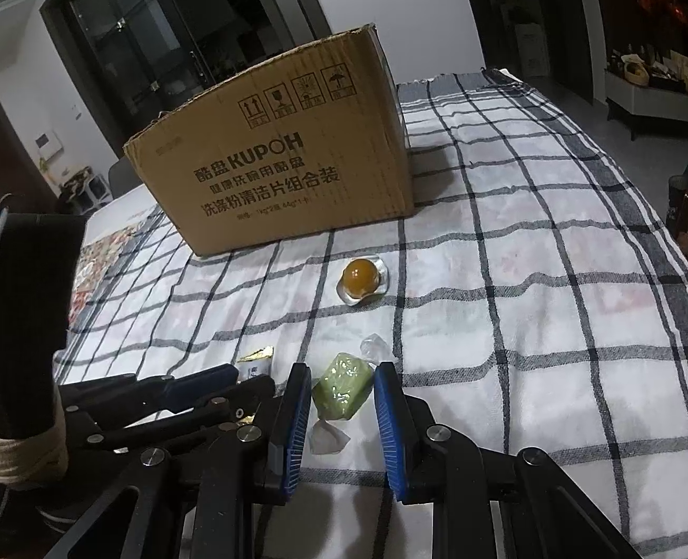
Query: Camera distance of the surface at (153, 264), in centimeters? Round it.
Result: 38 cm
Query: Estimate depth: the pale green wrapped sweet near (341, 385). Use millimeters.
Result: 121 mm
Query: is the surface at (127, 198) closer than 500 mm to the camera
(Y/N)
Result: N
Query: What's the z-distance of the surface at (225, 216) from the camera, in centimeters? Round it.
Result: 28 cm
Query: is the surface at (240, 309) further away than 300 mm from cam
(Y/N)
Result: N
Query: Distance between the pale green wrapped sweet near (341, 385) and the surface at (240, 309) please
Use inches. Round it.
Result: 6 in
